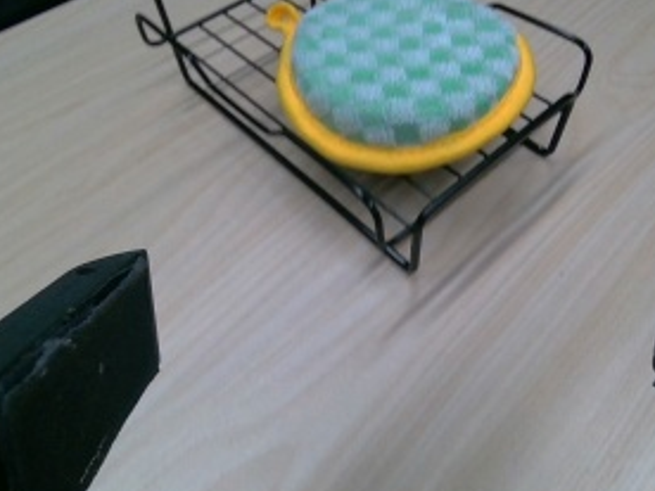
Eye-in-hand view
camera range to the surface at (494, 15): 9 inches
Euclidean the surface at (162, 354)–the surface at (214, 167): 4 inches
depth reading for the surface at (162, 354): 9 inches
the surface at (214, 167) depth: 11 inches
